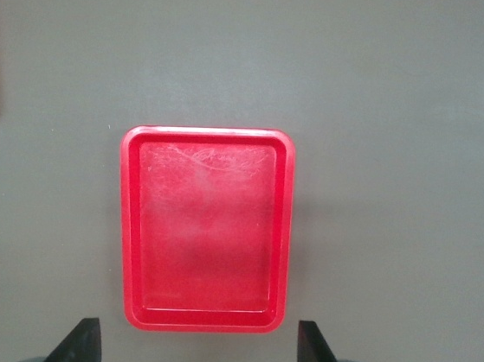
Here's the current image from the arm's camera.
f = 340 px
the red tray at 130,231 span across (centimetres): 26.7
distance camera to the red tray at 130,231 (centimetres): 52.5
